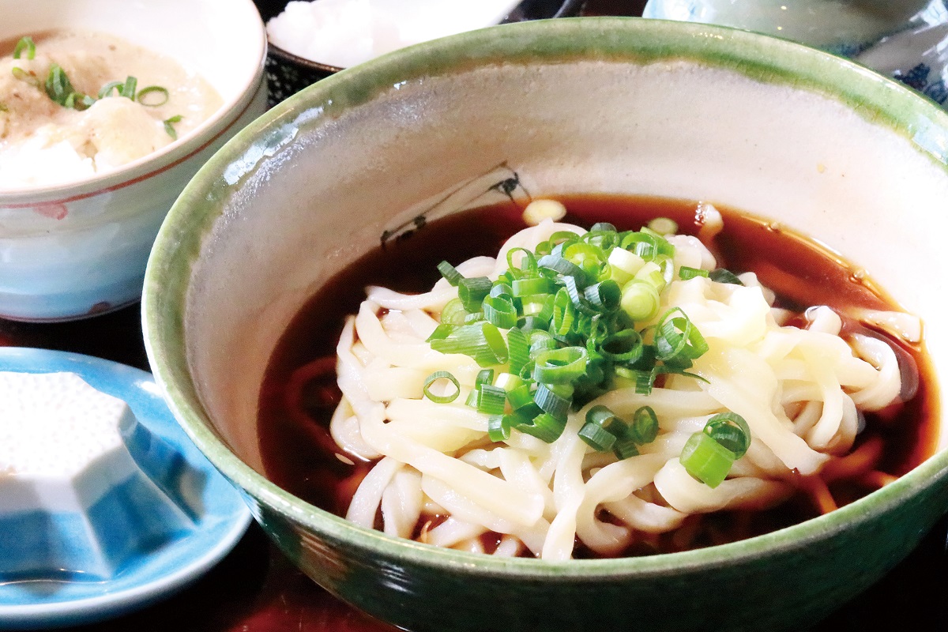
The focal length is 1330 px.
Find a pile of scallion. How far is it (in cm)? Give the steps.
Position in the image: (580, 343)
Opposite edges: (449, 303), (745, 423)
Apparent span = √((745 − 449)² + (423 − 303)²) = 319 px
Physical span ≈ 6.0 cm
Distance from the camera = focal length × physical span ÷ apparent span = 1330 × 6.0 ÷ 319 = 25.0 cm
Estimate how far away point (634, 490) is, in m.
0.25
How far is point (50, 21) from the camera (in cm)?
36.9
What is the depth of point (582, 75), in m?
0.30
